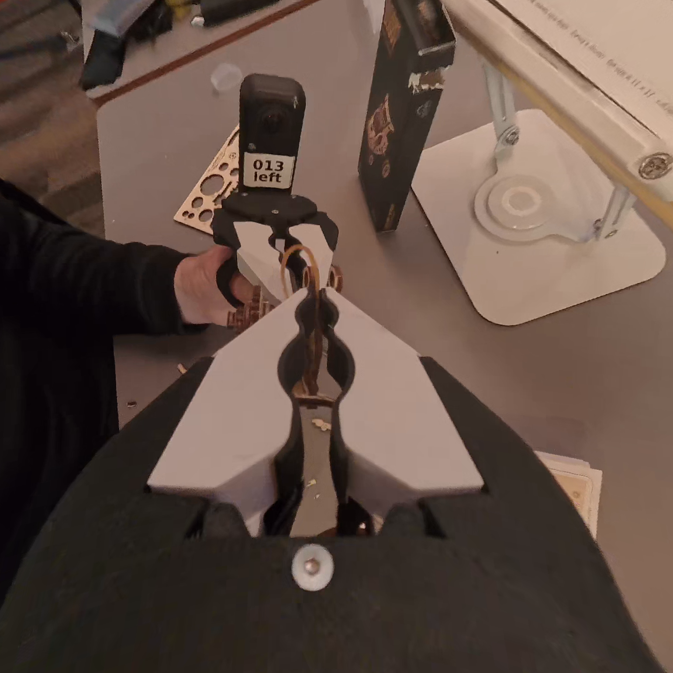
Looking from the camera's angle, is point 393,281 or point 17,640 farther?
point 393,281

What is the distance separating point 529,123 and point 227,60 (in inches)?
17.72

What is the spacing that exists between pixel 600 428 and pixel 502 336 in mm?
100

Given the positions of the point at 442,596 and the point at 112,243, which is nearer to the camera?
the point at 442,596

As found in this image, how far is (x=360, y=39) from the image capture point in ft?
1.584

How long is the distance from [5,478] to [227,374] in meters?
0.359

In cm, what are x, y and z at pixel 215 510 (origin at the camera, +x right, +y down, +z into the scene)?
(-2.1, 2.9, 5.9)

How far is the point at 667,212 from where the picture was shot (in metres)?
0.183

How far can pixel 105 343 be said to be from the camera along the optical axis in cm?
40.9

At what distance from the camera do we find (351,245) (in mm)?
387

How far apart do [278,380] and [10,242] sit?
435 millimetres

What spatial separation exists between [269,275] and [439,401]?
13.7cm

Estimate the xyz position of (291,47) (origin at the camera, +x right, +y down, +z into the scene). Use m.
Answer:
(-0.069, -0.431, 0.505)

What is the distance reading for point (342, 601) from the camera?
0.048 m

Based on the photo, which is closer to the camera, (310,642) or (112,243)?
(310,642)

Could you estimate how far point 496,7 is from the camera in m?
0.219

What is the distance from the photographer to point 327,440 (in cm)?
32.8

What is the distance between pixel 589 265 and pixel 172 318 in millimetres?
396

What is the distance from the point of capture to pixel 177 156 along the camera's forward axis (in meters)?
0.479

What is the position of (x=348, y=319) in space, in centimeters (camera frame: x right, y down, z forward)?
(0.3, -0.6, 11.1)

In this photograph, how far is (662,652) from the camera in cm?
25.2
